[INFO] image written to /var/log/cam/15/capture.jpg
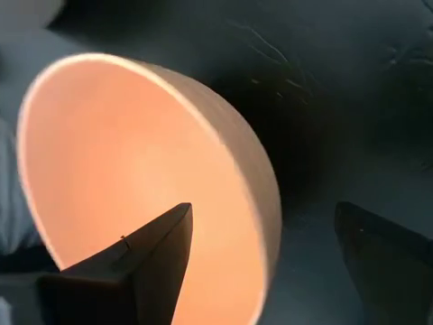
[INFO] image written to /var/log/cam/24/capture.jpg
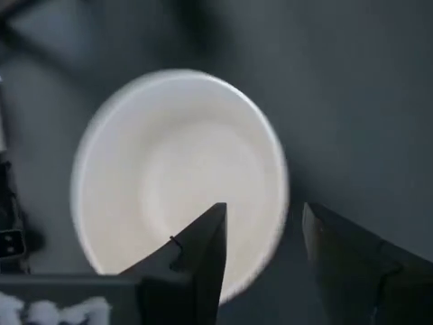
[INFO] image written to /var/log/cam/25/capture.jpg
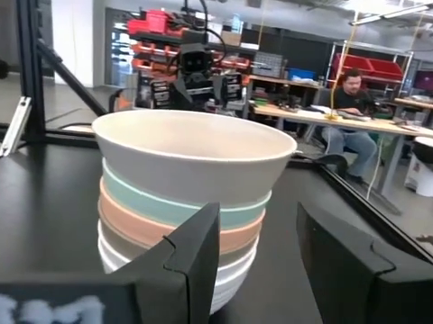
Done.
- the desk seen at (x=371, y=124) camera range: 2.472m.
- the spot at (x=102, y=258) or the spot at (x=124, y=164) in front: The spot at (x=124, y=164).
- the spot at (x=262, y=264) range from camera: 0.385m.
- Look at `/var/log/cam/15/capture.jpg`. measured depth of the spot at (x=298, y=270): 0.193m.
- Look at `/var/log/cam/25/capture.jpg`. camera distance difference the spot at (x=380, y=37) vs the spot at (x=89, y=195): 3.812m.
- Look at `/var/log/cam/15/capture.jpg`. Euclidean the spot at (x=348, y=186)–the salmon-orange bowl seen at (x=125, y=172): 0.139m.
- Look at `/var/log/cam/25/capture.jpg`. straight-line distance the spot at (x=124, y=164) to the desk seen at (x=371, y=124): 2.697m.
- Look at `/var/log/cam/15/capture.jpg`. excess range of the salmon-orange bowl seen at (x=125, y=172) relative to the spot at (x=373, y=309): 0.117m.
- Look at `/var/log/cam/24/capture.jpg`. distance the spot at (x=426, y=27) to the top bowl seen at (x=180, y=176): 0.330m.
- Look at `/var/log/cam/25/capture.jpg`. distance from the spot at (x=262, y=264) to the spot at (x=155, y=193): 0.239m.
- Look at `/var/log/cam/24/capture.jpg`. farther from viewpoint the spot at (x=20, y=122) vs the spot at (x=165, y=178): The spot at (x=20, y=122).
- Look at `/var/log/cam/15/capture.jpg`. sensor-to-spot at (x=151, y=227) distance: 0.082m.
